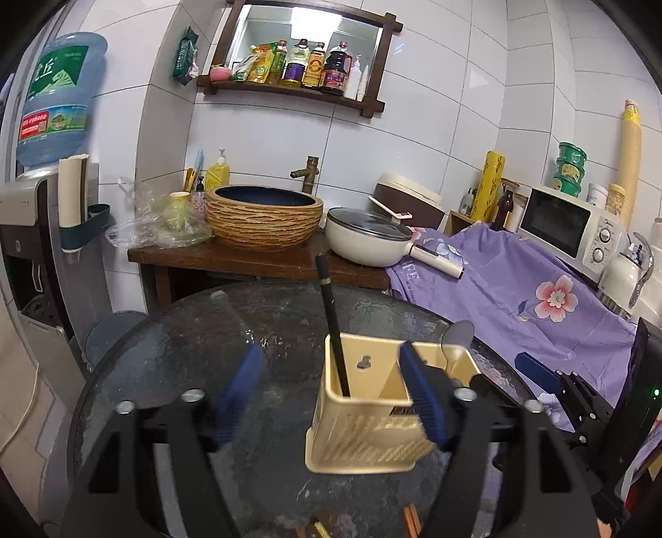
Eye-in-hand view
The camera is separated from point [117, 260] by 62.0 centimetres.
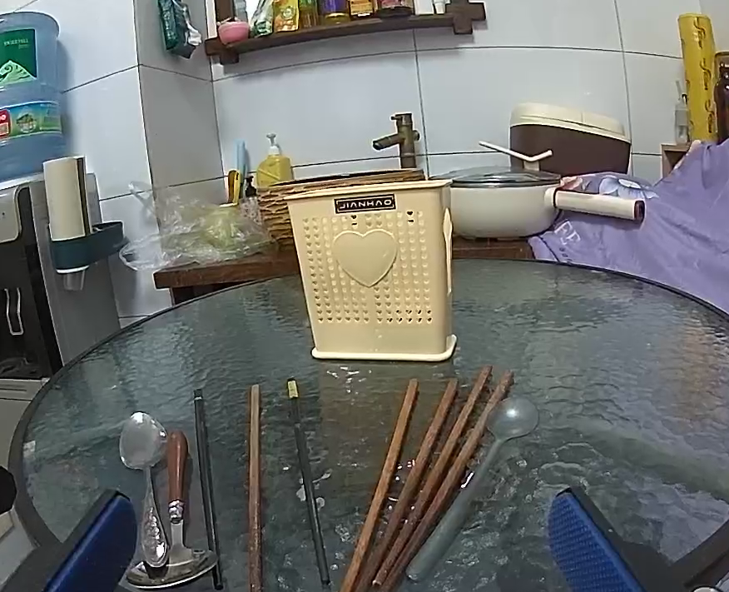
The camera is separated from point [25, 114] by 87.5 centimetres.
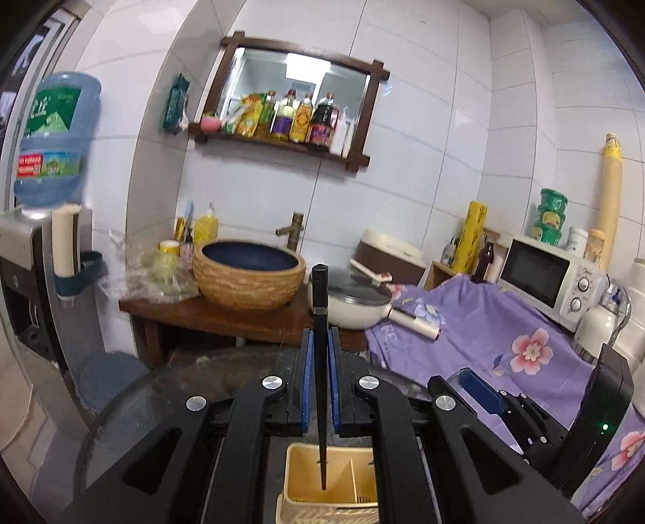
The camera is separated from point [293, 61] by 80.3 centimetres.
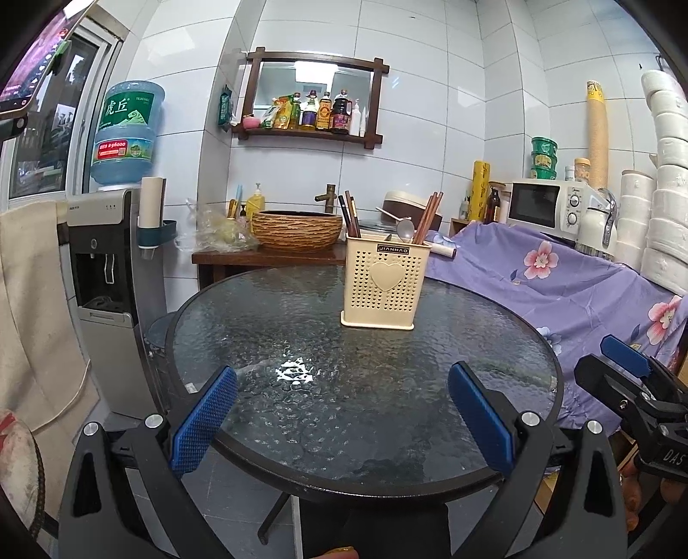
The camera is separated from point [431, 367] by 35.9 centimetres.
